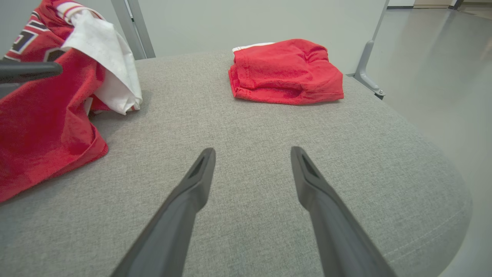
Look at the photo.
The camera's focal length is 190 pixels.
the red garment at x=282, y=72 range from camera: 11in
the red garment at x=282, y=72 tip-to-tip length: 6in
